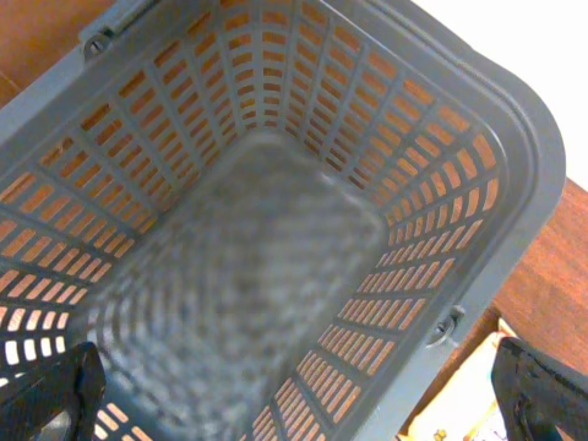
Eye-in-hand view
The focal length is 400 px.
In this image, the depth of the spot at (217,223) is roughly 48 cm.
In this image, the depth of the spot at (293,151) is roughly 51 cm.
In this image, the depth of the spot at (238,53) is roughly 36 cm.
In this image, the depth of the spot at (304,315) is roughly 46 cm.
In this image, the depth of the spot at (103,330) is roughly 44 cm.
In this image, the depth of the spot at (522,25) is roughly 44 cm.
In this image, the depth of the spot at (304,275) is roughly 47 cm.
